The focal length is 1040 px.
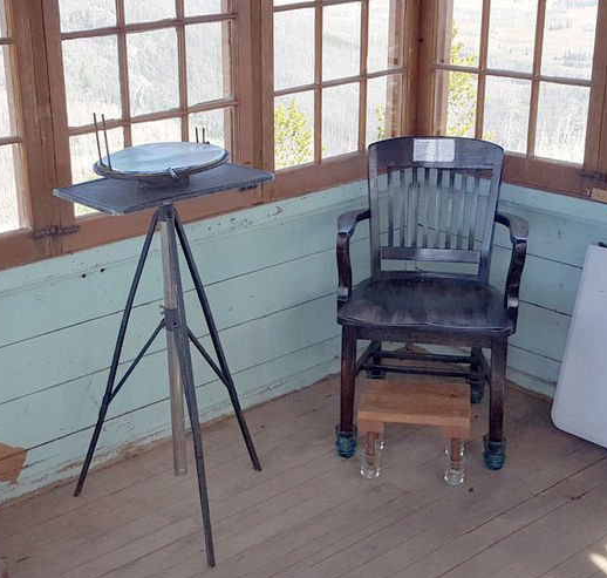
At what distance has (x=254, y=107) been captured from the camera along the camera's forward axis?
3.72 metres

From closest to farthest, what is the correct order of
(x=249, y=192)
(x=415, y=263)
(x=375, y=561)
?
(x=375, y=561) → (x=249, y=192) → (x=415, y=263)

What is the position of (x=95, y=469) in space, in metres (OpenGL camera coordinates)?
(-0.73, -0.64, -3.66)

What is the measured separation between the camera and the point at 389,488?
3.55 metres

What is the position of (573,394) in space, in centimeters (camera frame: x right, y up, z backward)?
(101, -39, -386)

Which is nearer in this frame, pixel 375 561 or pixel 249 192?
pixel 375 561

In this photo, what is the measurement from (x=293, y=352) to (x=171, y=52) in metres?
1.34

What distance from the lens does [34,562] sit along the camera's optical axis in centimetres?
317

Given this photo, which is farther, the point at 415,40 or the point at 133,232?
the point at 415,40

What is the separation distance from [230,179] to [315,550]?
3.84 ft

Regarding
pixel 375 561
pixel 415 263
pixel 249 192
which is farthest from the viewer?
pixel 415 263

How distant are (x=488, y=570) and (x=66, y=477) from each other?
1.47 m

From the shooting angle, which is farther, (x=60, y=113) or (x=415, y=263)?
(x=415, y=263)

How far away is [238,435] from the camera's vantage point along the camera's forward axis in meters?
3.90

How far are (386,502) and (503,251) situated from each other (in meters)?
1.26

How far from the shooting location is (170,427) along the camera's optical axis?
3882 millimetres

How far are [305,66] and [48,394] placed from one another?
151 centimetres

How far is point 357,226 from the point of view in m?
4.27

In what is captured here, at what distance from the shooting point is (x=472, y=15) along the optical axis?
13.3 feet

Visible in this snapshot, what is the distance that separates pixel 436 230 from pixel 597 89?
767 millimetres

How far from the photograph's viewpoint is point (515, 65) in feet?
13.0

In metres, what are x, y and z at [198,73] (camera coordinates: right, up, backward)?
(-0.36, 0.73, -3.54)

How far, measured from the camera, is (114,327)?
355 cm
